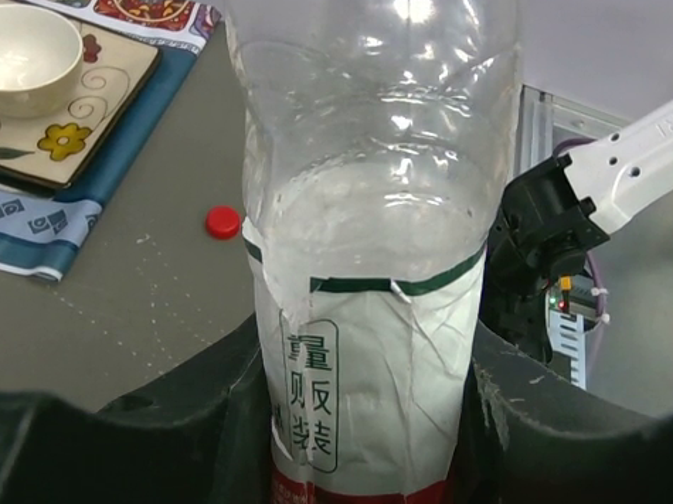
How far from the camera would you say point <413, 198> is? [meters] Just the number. 0.076
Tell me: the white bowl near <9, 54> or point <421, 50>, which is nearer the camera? point <421, 50>
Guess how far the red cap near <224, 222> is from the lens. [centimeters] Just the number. 53.1
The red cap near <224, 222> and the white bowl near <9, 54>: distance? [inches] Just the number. 10.2
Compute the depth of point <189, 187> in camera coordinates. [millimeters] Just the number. 553
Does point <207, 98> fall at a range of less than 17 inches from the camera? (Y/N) N
